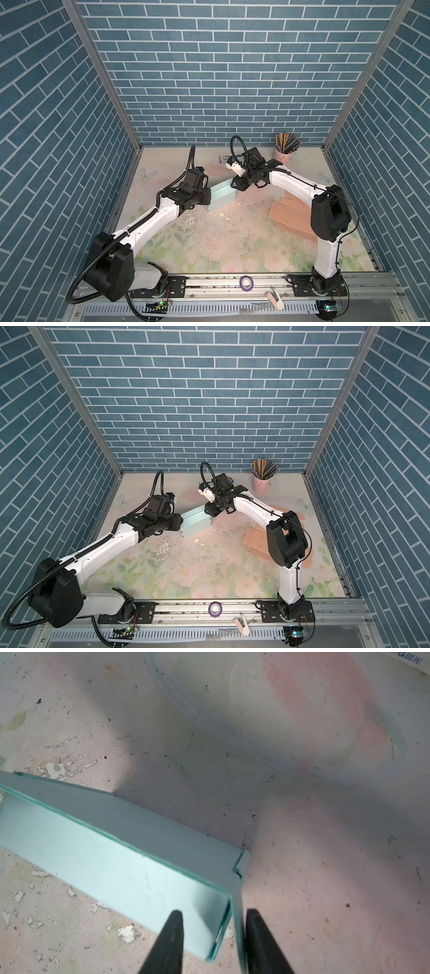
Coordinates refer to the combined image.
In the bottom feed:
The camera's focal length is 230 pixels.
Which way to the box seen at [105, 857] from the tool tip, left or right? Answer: Left, as far as I can tell.
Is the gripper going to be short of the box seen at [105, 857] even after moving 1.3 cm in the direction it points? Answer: Yes
